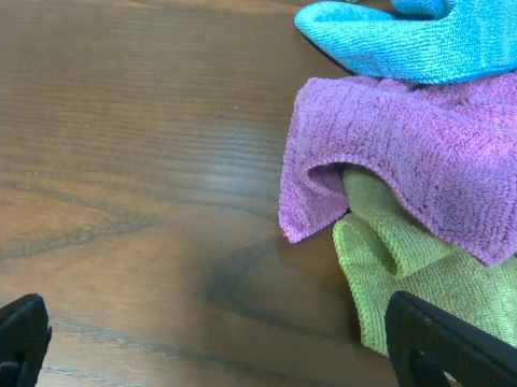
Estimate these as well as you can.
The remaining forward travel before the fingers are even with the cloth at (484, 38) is 12.0 cm.
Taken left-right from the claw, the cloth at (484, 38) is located 13.7 cm to the right.
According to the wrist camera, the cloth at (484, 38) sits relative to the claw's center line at 6.9 cm up.
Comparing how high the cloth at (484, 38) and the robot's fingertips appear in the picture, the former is higher.
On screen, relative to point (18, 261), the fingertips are lower.
